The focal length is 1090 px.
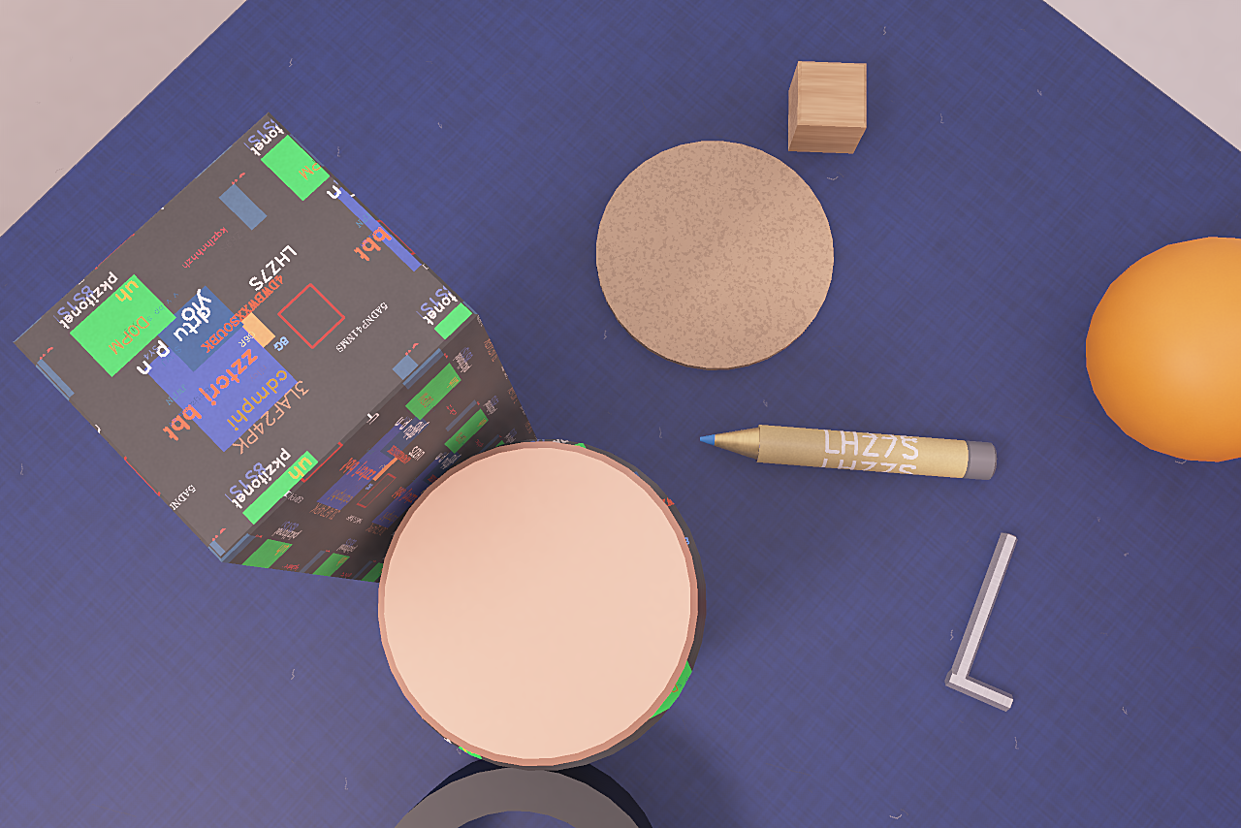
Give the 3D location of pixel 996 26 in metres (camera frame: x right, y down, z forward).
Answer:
(0.157, -0.162, 0.454)

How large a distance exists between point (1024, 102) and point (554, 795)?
0.328 metres

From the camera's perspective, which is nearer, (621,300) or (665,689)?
(665,689)

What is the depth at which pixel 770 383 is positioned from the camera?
42.7cm

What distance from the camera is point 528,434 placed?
0.370m

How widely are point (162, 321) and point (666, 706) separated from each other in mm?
160

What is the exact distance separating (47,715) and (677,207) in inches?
12.07

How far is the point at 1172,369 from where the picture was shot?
36.3cm

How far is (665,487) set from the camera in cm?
41.9

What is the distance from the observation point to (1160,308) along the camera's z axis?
36.7cm

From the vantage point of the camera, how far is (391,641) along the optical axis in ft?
0.910

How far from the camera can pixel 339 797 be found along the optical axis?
0.399 meters

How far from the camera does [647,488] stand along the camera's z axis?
28.5cm

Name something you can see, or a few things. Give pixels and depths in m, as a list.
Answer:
- cube (827, 107): 0.419 m
- coaster (715, 255): 0.432 m

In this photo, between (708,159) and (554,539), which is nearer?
(554,539)

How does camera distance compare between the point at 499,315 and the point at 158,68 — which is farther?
the point at 158,68

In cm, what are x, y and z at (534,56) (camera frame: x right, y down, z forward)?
(-3.6, -14.8, 45.2)

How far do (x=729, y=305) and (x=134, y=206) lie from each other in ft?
0.798
